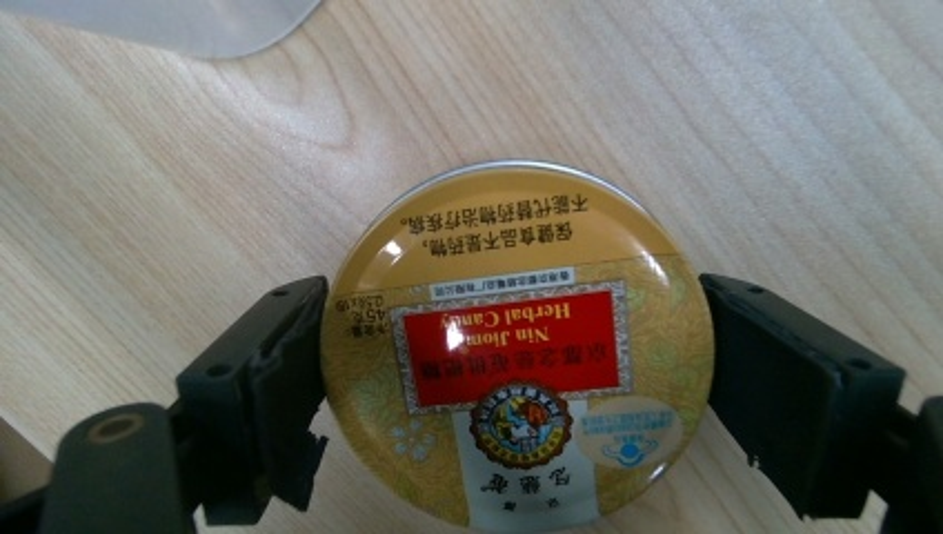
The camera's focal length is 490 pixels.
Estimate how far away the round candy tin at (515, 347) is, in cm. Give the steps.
Real size ≈ 5.8 cm
Edges: (383, 215), (650, 482)
Apparent size = √((650 − 383)² + (482 − 215)²) = 378 px
Distance = focal length × real size / apparent size = 490 × 5.8 / 378 = 7.5 cm
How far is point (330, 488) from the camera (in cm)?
12.1
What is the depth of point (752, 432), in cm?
7.4
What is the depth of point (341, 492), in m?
0.121
